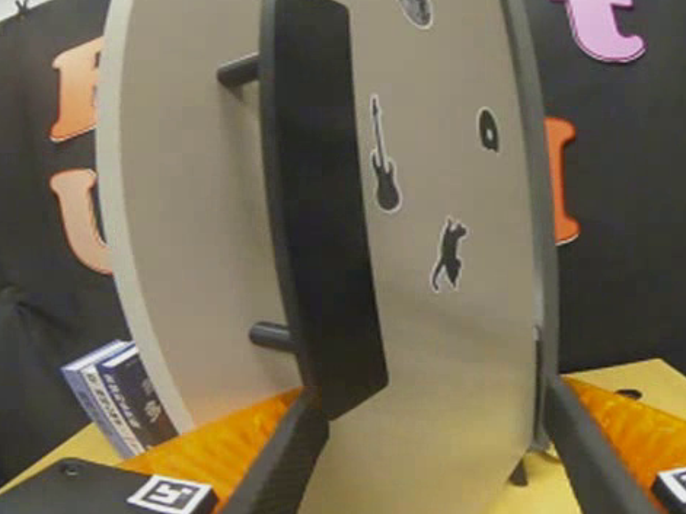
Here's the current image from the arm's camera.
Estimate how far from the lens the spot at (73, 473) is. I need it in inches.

3.4 in

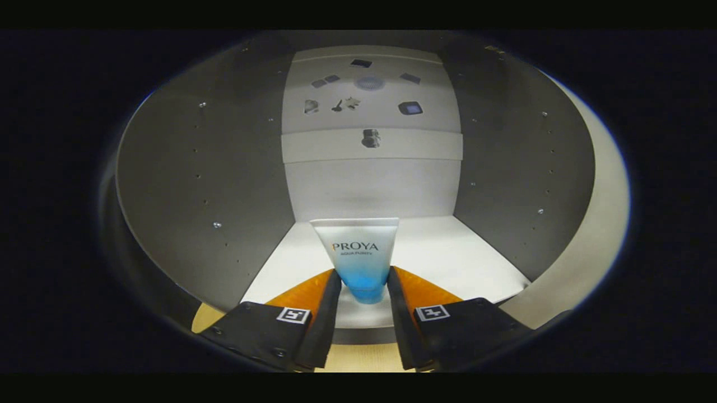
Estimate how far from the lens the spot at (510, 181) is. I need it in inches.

7.6 in

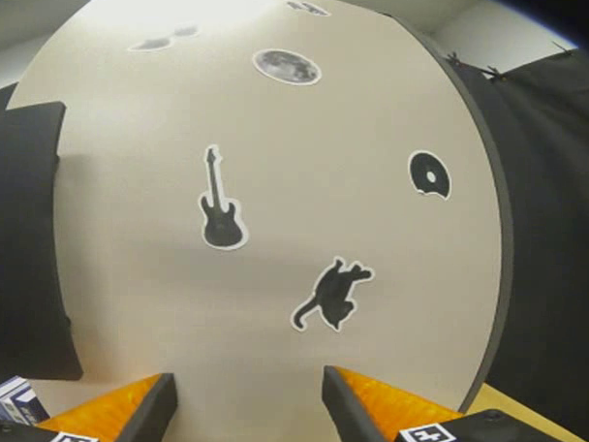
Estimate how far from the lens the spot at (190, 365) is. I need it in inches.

5.6 in

